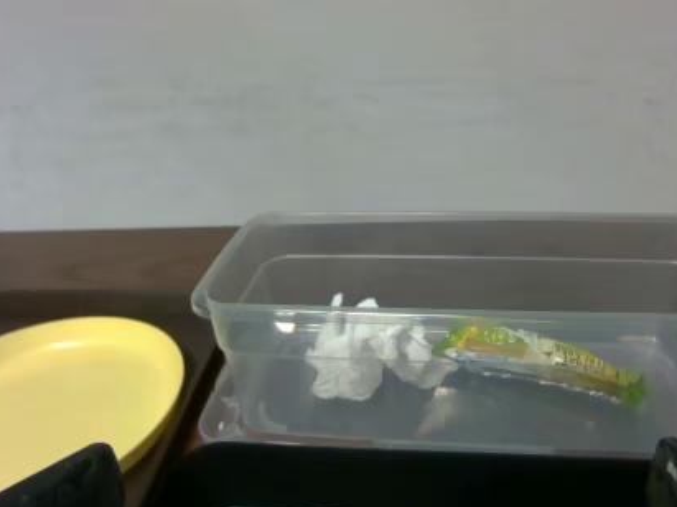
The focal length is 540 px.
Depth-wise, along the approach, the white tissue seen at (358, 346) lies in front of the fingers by 17.6 cm.
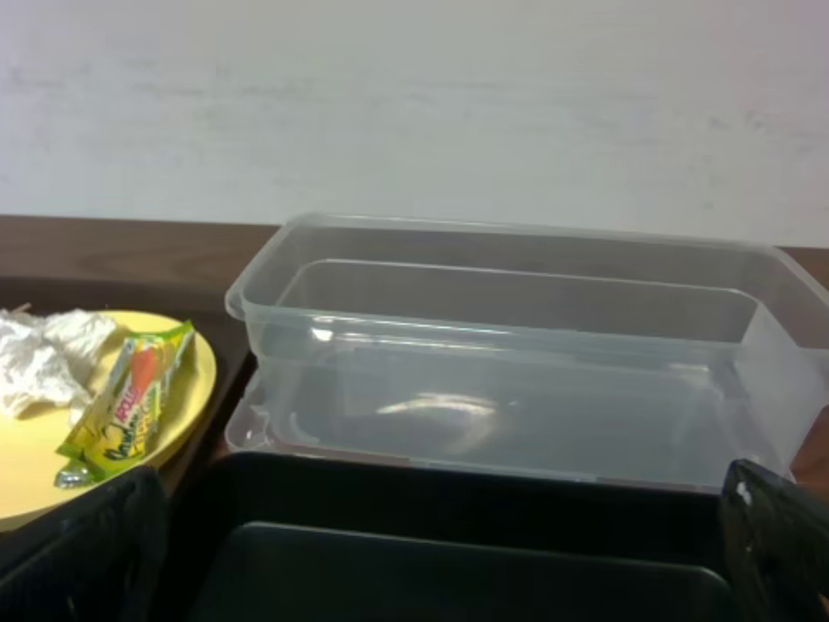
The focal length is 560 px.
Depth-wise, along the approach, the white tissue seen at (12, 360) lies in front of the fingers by 21.1 cm.
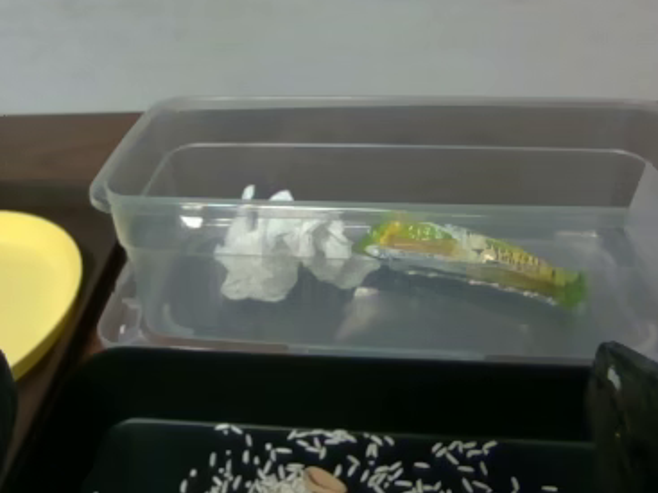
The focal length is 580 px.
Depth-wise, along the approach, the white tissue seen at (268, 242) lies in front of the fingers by 17.6 cm.
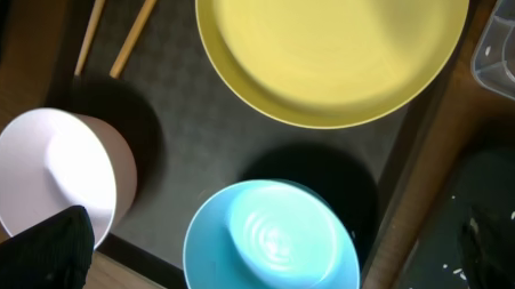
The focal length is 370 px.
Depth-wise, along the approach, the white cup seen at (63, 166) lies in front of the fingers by 20.2 cm.
